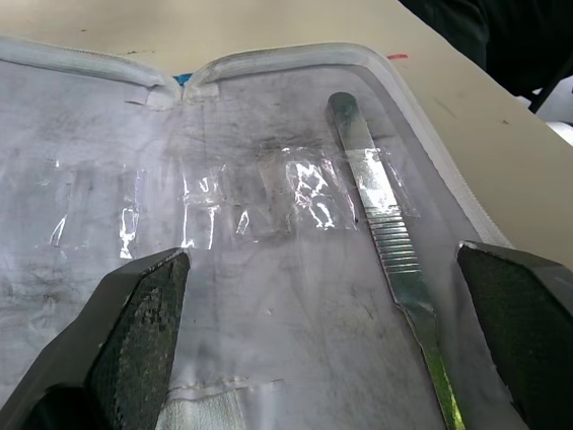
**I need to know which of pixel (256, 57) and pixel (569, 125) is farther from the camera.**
That would be pixel (569, 125).

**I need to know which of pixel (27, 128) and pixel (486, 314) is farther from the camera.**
That would be pixel (27, 128).

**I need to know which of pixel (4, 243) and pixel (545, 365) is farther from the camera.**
That would be pixel (4, 243).

